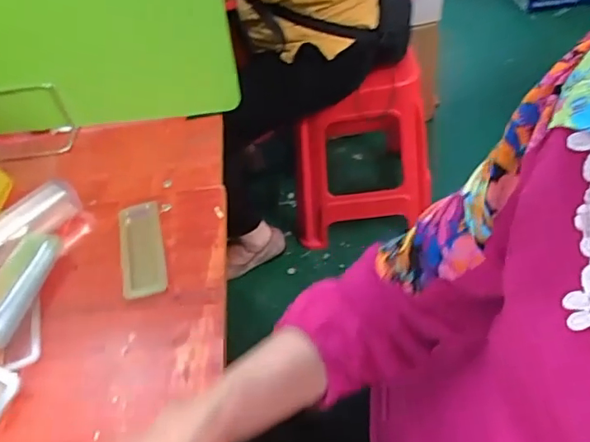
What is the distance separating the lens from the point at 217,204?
0.624 metres

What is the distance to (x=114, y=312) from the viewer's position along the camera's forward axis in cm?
52.7

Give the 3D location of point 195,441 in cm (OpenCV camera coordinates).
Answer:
(-6.4, 14.0, 32.5)

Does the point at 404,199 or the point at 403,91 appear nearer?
the point at 403,91

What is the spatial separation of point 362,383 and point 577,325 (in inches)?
7.69

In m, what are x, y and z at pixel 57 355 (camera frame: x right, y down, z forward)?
(-0.237, 0.133, 0.501)

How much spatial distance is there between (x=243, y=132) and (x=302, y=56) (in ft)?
0.656

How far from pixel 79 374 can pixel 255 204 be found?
4.165 feet

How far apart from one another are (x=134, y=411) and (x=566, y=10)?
2.327 m

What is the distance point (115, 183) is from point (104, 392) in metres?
0.300

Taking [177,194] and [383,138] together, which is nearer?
[177,194]

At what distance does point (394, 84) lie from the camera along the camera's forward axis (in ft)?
3.612

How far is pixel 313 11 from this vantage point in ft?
3.131

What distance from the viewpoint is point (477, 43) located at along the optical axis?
2.270 m

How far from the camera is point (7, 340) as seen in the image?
19.74 inches

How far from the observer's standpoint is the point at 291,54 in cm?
100.3

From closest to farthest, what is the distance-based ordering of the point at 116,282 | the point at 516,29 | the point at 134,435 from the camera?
the point at 134,435 < the point at 116,282 < the point at 516,29

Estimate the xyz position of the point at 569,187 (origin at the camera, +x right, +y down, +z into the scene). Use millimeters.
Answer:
(135, -17, 262)

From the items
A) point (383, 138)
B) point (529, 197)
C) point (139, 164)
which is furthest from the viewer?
point (383, 138)

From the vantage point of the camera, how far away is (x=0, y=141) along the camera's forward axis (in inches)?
30.26

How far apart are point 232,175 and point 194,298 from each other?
1133 mm

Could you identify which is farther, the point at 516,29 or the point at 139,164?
the point at 516,29

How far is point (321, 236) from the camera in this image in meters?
1.398
